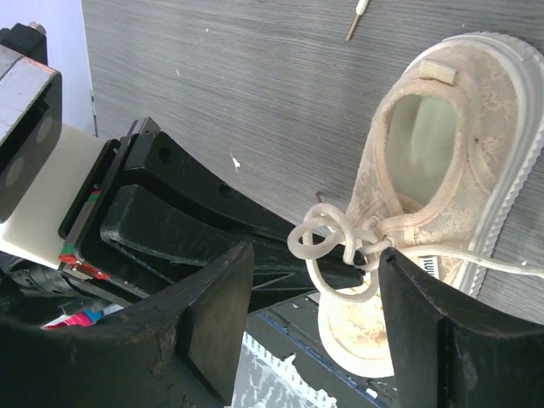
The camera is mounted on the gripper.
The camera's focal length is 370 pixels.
Report the distance the shoe at (467, 108) lies ahead of the fingertips along the gripper's heading. -> 4.2 cm
Side of the shoe at (467, 108) with respect to the end effector: left or right? -> right
